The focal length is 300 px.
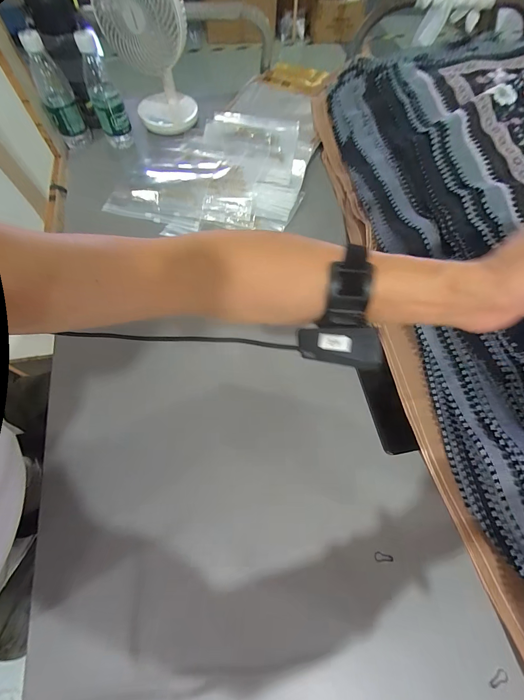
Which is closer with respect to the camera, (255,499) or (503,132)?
(255,499)

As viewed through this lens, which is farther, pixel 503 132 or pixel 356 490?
pixel 503 132

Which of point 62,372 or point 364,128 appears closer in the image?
point 62,372

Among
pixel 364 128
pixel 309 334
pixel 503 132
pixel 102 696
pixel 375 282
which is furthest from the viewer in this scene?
pixel 364 128

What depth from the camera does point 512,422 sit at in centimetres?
33.4

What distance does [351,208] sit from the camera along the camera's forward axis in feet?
1.81

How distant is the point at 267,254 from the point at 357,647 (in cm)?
42.2

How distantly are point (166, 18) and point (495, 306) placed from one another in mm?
703

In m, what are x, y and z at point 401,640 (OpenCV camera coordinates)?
(0.151, 0.315, 0.323)

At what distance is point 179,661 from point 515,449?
0.43 metres

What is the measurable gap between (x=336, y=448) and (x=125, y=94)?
2.725 ft

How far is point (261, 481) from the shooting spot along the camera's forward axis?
0.42m

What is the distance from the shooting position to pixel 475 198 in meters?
0.41

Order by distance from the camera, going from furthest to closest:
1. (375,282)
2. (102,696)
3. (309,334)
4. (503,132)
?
(503,132) > (102,696) > (309,334) > (375,282)

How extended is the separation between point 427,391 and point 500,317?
0.20m

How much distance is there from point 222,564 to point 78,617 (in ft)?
0.53

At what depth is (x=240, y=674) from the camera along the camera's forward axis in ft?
1.03

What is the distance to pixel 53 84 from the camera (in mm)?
577

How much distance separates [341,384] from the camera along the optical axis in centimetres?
40.9

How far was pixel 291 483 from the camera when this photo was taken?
1.359ft

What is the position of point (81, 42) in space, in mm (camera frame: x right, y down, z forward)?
(-325, -554, 538)

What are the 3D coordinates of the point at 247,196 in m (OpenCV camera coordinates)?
(-0.027, -0.288, 0.560)

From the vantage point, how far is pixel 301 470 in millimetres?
418
